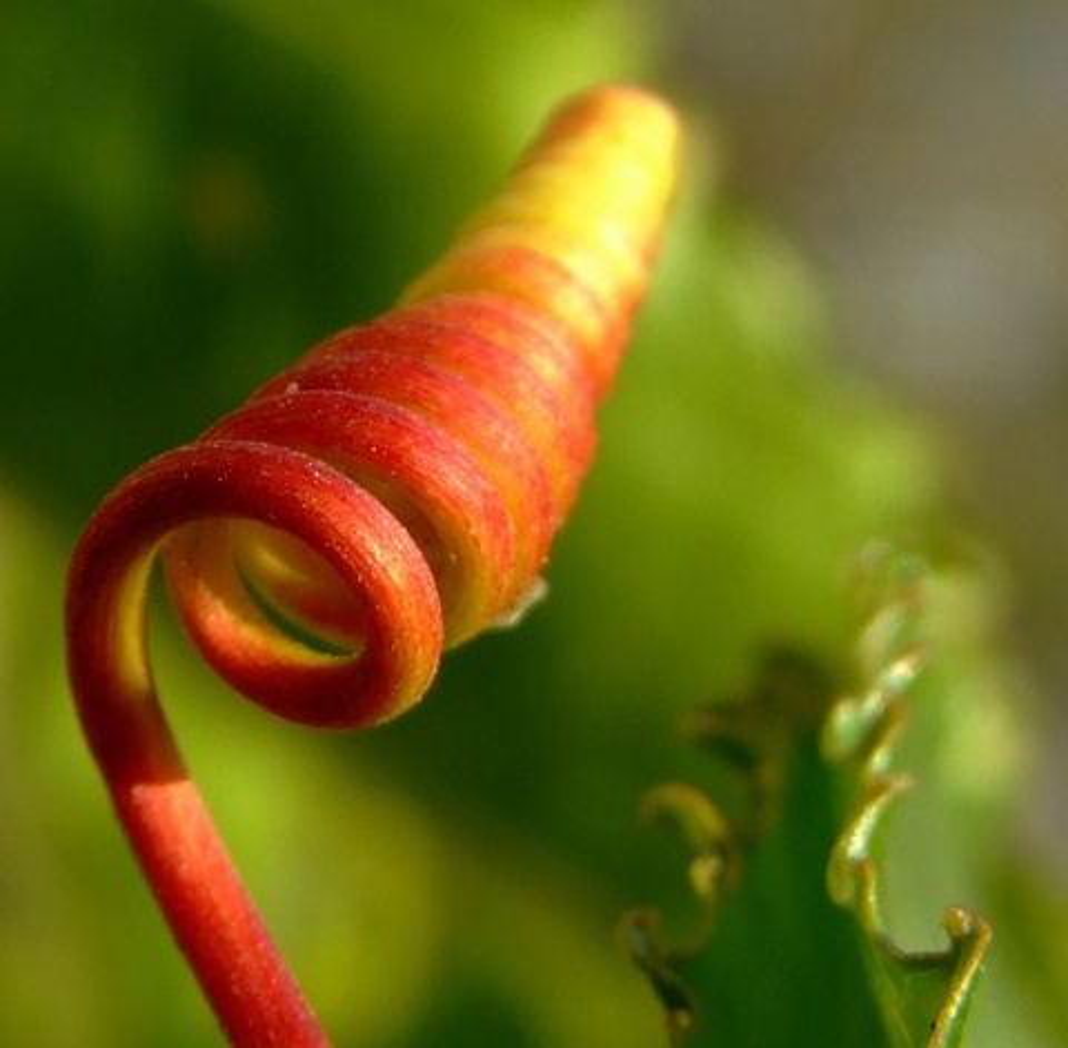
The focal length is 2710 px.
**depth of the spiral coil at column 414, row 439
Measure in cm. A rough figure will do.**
~6cm

